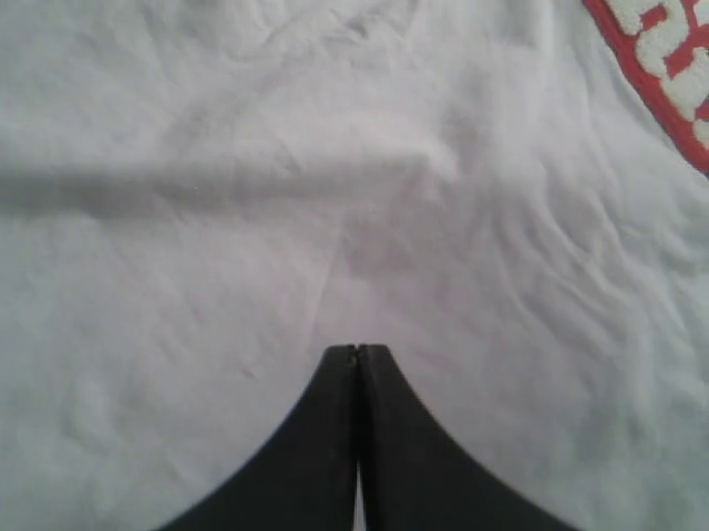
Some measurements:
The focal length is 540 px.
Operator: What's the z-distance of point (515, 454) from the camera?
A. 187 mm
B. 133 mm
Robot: A
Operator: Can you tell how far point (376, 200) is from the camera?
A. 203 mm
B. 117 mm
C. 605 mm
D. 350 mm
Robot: A
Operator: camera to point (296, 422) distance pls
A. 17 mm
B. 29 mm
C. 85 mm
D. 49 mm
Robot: C
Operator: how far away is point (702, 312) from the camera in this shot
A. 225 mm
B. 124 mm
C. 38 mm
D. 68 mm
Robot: A
